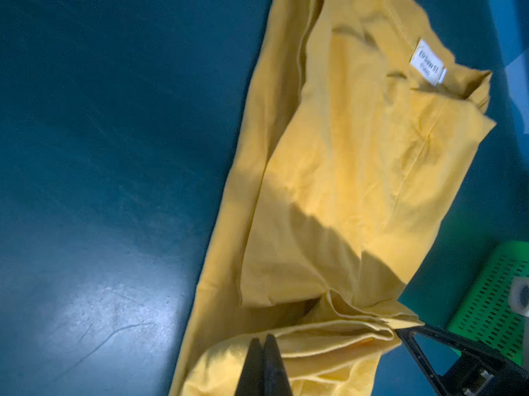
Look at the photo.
Q: For a robot that picked up the green basket near (483,320), which way would it carry it to reach the yellow cloth near (358,142), left or right in the frame?
A: left
Q: Does forward motion of 6 cm put the gripper's fingertips on the near side of the point level with the yellow cloth near (358,142)? Reply YES or NO.
A: YES.
Q: Answer down or up: on screen, which way is the yellow cloth near (358,142) from the green basket near (483,320)?
A: up
Q: which direction in depth does the yellow cloth near (358,142) travel to get to the green basket near (483,320): farther from the camera or closer to it?
A: farther
